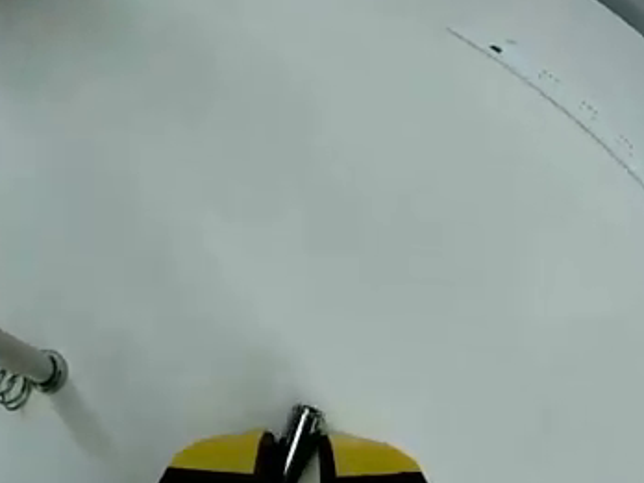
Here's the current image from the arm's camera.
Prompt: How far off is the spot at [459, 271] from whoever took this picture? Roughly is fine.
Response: 6 inches

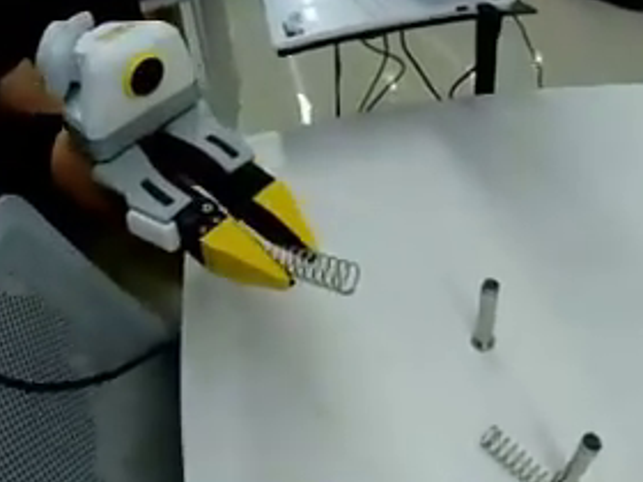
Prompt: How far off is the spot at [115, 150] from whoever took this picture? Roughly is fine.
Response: 10 inches

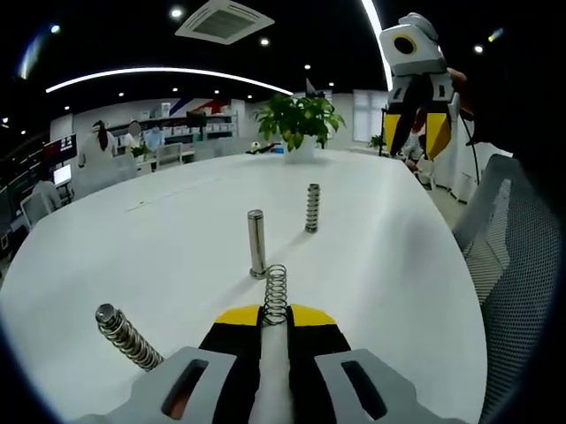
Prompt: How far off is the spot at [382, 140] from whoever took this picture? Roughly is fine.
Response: 97 inches

